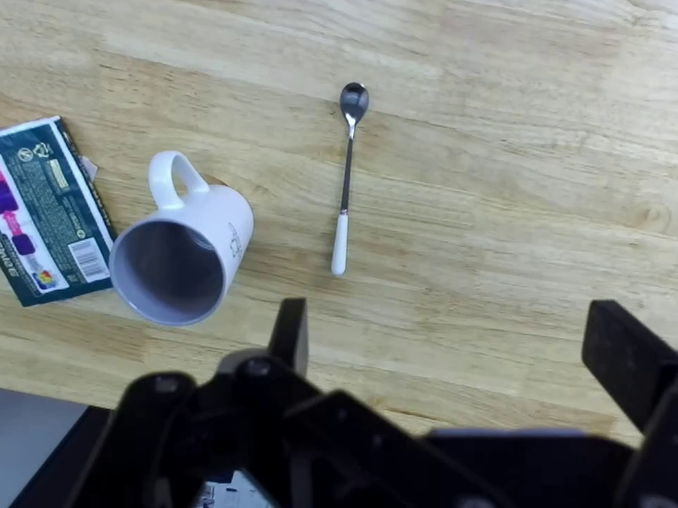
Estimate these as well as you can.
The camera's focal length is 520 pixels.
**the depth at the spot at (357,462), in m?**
About 0.081m from the camera.

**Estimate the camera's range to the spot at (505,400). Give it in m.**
The depth is 0.545m.

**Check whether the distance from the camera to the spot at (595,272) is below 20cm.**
no

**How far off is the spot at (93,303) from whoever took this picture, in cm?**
Roughly 53.5cm from the viewpoint.

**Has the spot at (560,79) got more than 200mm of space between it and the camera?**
yes

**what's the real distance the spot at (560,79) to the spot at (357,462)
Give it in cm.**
Around 42.6cm, point to point.

